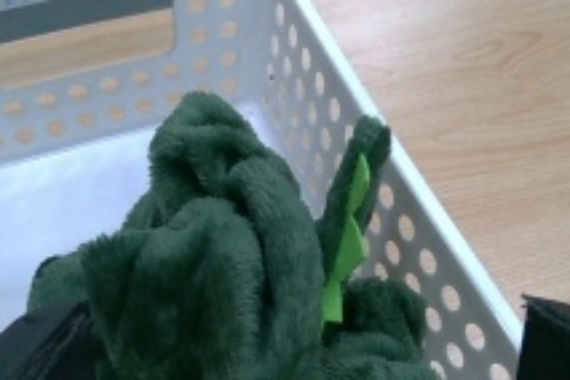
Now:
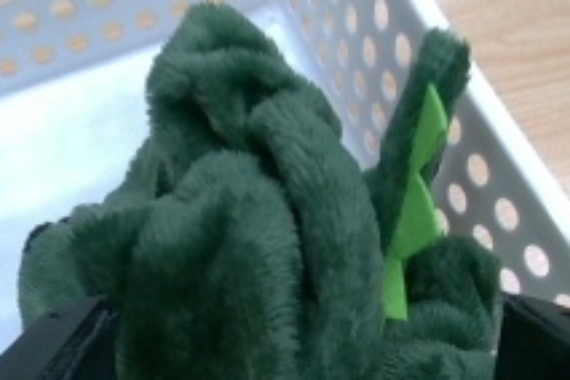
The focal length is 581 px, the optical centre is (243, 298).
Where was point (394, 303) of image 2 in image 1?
[333, 310]
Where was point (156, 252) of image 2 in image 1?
[153, 263]
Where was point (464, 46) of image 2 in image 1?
[386, 128]
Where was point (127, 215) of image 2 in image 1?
[132, 237]
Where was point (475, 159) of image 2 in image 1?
[403, 219]
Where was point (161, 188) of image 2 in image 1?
[155, 226]
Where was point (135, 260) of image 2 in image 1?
[136, 269]
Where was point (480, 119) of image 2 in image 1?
[405, 186]
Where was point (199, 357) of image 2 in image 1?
[182, 341]
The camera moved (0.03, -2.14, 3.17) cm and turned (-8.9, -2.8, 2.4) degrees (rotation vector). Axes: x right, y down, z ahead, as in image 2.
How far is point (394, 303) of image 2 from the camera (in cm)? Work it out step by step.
In image 1: (333, 310)
Lens distortion: small
With the camera's turn undone = (333, 310) rotated by (8.9, 2.8, -2.4) degrees = (362, 215)
Parallax in y = 215 − 303 = -88 px
Pixels from centre = 215 − 298 = -83 px
Depth = (focal length × move down − pixels from centre × move ahead) / parallax = (581 × (-2.14) − (-83) × 3.17) / (-88) = (-1243.34 − (-263.11)) / (-88) = -980.23 / (-88) = 11.1 cm
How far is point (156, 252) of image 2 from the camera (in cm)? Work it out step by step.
In image 1: (153, 263)
Lens distortion: small
With the camera's turn undone = (153, 263) rotated by (8.9, 2.8, -2.4) degrees = (177, 175)
Parallax in y = 175 − 252 = -77 px
Pixels from centre = 175 − 298 = -123 px
Depth = (focal length × move down − pixels from centre × move ahead) / parallax = (581 × (-2.14) − (-123) × 3.17) / (-77) = (-1243.34 − (-389.91)) / (-77) = -853.43 / (-77) = 11.1 cm
